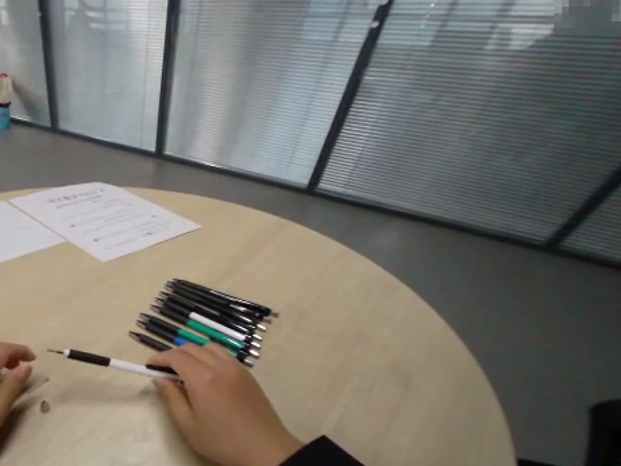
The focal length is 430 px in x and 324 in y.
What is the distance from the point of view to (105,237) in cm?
61.0

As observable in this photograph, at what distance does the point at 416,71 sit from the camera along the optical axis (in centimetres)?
435.1

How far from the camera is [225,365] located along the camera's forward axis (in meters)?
0.350

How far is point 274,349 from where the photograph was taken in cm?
49.1

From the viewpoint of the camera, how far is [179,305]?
50.9 cm

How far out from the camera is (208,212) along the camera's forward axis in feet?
2.593

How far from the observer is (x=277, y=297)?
580 millimetres

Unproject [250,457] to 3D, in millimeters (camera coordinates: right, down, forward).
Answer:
(-39, 209, 303)

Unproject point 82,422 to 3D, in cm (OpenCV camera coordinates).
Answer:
(-18.8, 22.4, 32.8)

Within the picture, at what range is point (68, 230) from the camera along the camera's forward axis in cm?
60.2

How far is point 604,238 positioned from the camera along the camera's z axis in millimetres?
2779
